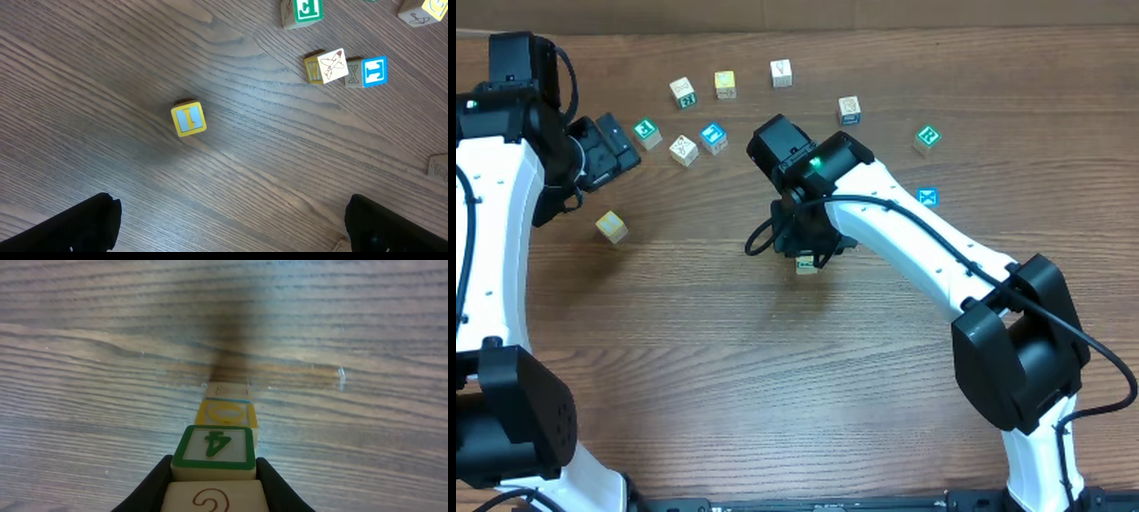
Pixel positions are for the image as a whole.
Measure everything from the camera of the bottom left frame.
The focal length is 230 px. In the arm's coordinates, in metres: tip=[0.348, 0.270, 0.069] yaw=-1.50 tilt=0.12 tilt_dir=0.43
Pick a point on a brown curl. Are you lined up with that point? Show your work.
Brown curl: at (213, 497)
Going straight down, the gripper lands at: (226, 401)
Error right in the picture ≈ -0.001 m
Error up in the picture ≈ 0.008 m (as if seen from straight overhead; perspective puts the point's pixel below the landing spot)
Picture right, in the arm's axes = (cos(yaw), sin(yaw)) = (cos(-1.50), sin(-1.50)) = (0.071, -0.997)
Picture up, in the arm's axes = (-sin(yaw), cos(yaw)) = (0.997, 0.071)
Move = error right × picture right + error up × picture up = -0.001 × (0.071, -0.997) + 0.008 × (0.997, 0.071) = (0.008, 0.002) m
New position = tip + move = (0.348, 0.270) + (0.008, 0.002) = (0.356, 0.272) m
Distance to move = √(0.008² + 0.002²) = 0.008 m
Lined up (within 0.02 m)? 0.008 < 0.02, so yes
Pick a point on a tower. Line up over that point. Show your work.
Tower: at (225, 412)
Going straight down, the gripper lands at: (226, 401)
Error right in the picture ≈ 0.001 m
Error up in the picture ≈ 0.008 m (as if seen from straight overhead; perspective puts the point's pixel below the landing spot)
Picture right, in the arm's axes = (cos(yaw), sin(yaw)) = (cos(-1.50), sin(-1.50)) = (0.071, -0.997)
Picture up, in the arm's axes = (-sin(yaw), cos(yaw)) = (0.997, 0.071)
Move = error right × picture right + error up × picture up = 0.001 × (0.071, -0.997) + 0.008 × (0.997, 0.071) = (0.008, 0.000) m
New position = tip + move = (0.348, 0.270) + (0.008, 0.000) = (0.356, 0.270) m
Distance to move = √(0.008² + 0.000²) = 0.008 m
Already lined up (within 0.02 m)? 0.008 < 0.02, so yes
